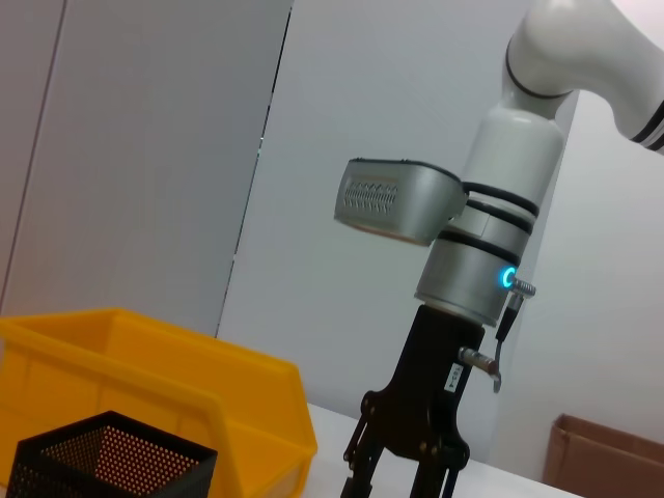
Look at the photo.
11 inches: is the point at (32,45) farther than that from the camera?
Yes
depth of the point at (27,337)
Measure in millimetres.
431 millimetres
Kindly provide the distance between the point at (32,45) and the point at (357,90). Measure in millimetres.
463 millimetres
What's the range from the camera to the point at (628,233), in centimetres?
251.2 centimetres
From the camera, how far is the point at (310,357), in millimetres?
872 millimetres
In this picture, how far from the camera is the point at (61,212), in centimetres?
55.7 centimetres
